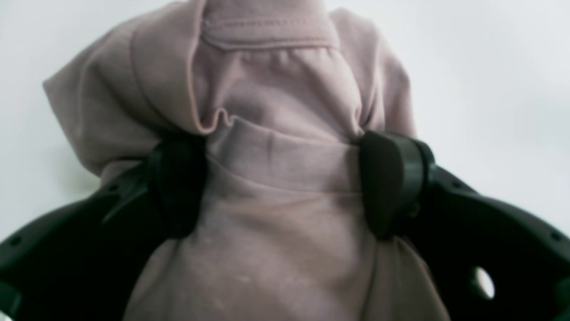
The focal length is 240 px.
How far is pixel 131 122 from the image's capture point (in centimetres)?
8.5

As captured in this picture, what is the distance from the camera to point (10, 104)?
14.8cm

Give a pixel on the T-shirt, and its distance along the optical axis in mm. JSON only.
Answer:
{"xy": [285, 89], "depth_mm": 85}

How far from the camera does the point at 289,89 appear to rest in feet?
0.280
